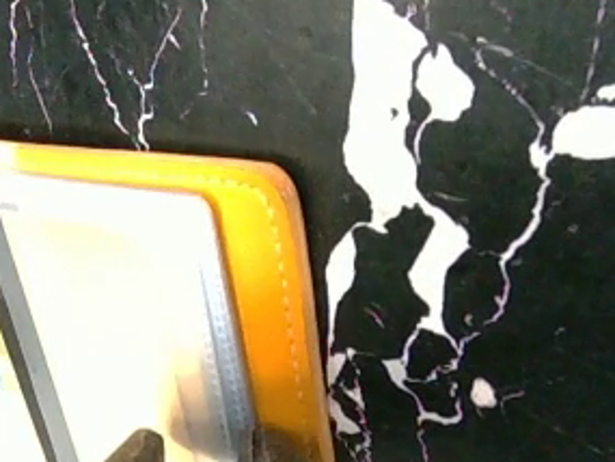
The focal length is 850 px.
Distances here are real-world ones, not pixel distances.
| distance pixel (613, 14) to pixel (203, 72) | 58 mm |
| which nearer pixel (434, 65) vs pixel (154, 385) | pixel (434, 65) |
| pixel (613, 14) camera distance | 91 mm |
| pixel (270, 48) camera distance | 118 mm |
